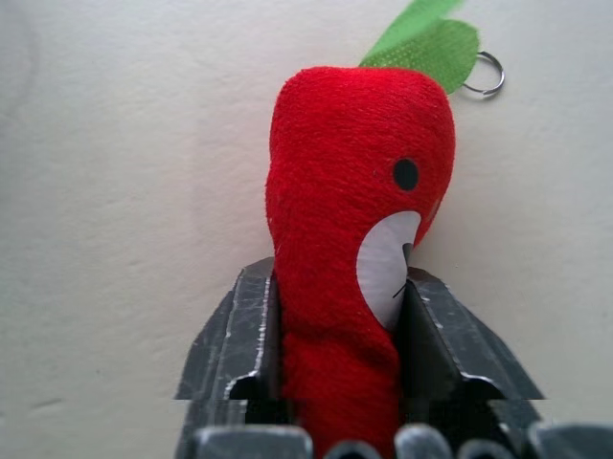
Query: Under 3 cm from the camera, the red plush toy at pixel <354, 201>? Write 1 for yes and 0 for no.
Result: 0
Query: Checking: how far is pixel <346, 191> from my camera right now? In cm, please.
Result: 7.5
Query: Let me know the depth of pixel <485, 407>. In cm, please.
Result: 6.0
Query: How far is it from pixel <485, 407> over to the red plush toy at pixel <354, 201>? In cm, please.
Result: 4.2
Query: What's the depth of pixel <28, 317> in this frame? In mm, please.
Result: 95
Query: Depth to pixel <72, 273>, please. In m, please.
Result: 0.100
